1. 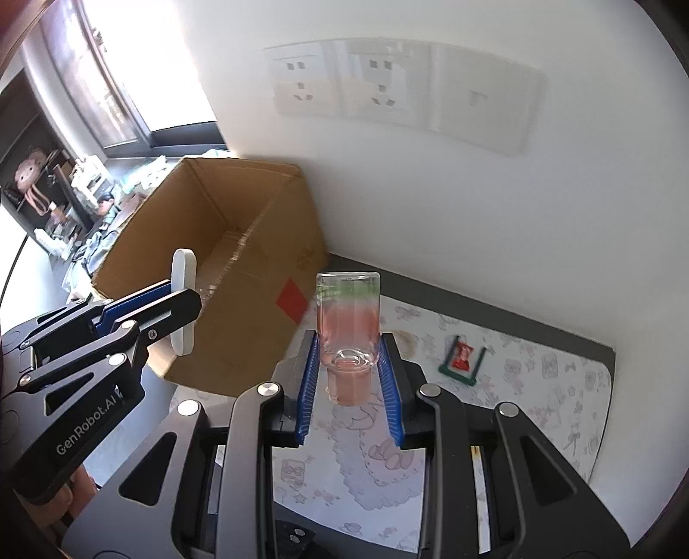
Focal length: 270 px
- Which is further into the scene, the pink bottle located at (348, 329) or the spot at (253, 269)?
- As for the pink bottle located at (348, 329) and the spot at (253, 269), the farther away is the spot at (253, 269).
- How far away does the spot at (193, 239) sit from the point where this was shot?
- Relative to the camera, the spot at (193, 239) sits at a depth of 17.3 inches.
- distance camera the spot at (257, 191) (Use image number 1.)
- Looking through the camera, the spot at (257, 191) is about 15.0 inches away.
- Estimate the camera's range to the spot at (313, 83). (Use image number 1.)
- The spot at (313, 83) appears at a camera distance of 8.1 inches.
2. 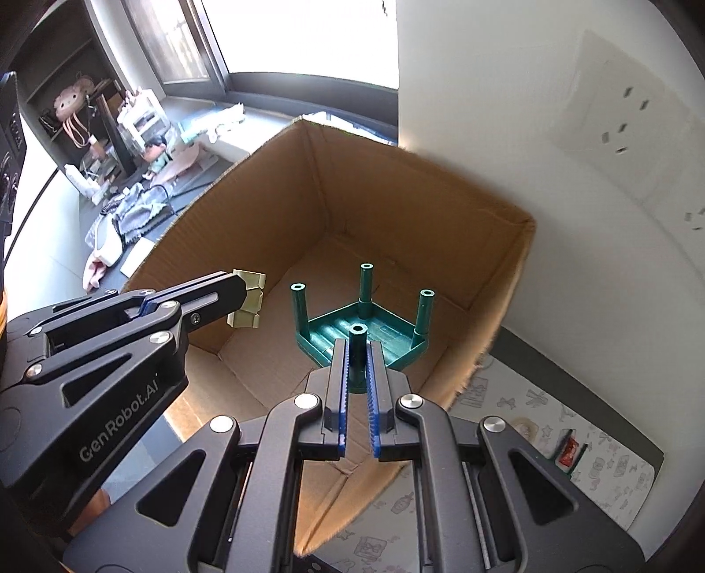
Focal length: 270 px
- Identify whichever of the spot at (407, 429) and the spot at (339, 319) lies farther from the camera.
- Of the spot at (407, 429) and the spot at (339, 319), the one sitting further away is the spot at (339, 319).
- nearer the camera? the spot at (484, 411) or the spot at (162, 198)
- Comparing how far the spot at (484, 411) and the spot at (162, 198) are from the camera, the nearer is the spot at (484, 411).
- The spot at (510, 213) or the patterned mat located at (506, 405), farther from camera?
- Looking at the spot at (510, 213) and the patterned mat located at (506, 405), the one further back is the patterned mat located at (506, 405).
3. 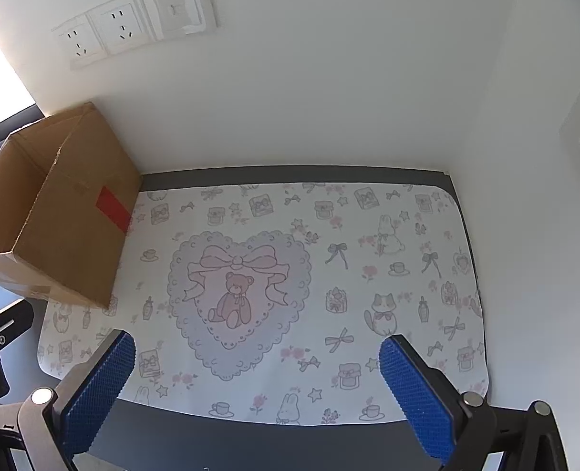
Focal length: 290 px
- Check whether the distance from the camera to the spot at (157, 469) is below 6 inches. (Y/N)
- N
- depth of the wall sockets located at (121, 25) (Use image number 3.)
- The wall sockets located at (121, 25) has a depth from the camera of 10.8 inches.
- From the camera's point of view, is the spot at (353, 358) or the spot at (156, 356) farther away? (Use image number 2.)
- Ranking the spot at (156, 356) and the spot at (353, 358) by depth, the farther comes out as the spot at (353, 358).
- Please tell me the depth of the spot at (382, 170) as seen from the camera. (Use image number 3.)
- The distance from the camera to the spot at (382, 170) is 20.2 inches.
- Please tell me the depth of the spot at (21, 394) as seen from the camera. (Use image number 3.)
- The z-distance from the camera to the spot at (21, 394) is 12.4 inches.
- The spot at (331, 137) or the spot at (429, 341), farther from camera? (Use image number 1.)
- Measured from the camera, the farther of the spot at (331, 137) and the spot at (429, 341) is the spot at (429, 341).
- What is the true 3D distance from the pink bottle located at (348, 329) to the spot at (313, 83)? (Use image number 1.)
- A straight line from the pink bottle located at (348, 329) to the spot at (313, 83) would be 9.1 inches long.
